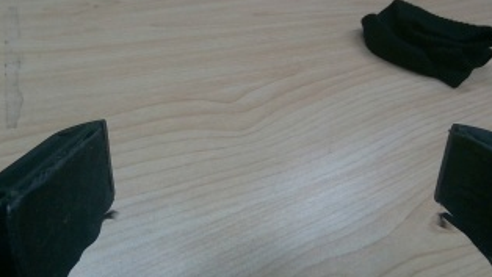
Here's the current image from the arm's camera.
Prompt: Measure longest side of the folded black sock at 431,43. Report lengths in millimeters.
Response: Approx. 100 millimeters

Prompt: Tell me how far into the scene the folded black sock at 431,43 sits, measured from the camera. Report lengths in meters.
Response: Approx. 0.252 meters

